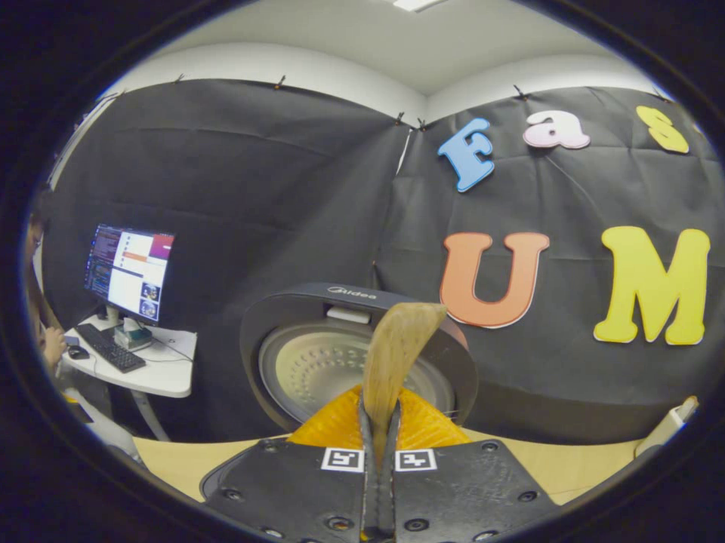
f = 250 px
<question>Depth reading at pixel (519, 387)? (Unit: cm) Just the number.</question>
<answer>46.5</answer>
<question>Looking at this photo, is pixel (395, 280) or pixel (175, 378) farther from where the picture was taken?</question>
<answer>pixel (395, 280)</answer>
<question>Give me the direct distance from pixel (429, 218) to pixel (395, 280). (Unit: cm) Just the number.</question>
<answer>30.1</answer>
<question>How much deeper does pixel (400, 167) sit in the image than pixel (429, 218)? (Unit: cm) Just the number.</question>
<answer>20.2</answer>
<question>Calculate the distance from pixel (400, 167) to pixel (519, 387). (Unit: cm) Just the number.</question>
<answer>112.2</answer>
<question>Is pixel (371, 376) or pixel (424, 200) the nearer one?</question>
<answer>pixel (371, 376)</answer>
